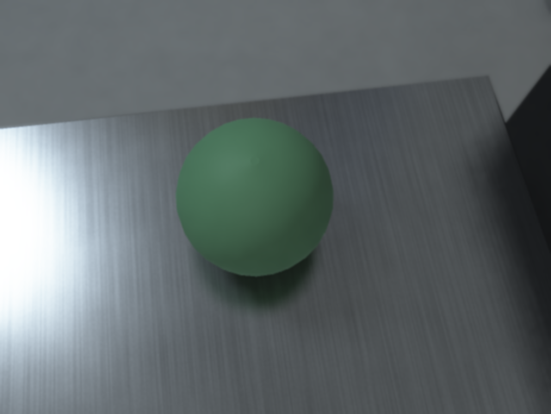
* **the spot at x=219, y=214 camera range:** 17.8 cm.
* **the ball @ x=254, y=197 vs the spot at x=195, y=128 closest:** The ball @ x=254, y=197.
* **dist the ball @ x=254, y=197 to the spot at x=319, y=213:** 2.5 cm.
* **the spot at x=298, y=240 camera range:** 18.5 cm.
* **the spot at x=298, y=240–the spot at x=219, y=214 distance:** 2.7 cm.
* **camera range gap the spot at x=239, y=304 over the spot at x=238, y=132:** 3.2 cm.
